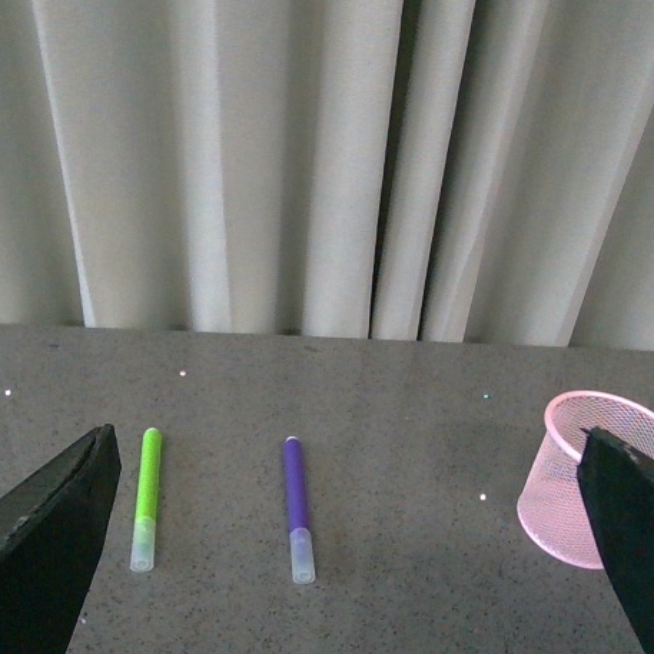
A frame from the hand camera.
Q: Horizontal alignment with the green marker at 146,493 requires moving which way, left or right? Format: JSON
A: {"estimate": "left"}
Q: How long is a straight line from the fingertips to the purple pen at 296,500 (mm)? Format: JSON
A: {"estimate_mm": 360}
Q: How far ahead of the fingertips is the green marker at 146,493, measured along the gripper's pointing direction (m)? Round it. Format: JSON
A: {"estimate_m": 0.24}
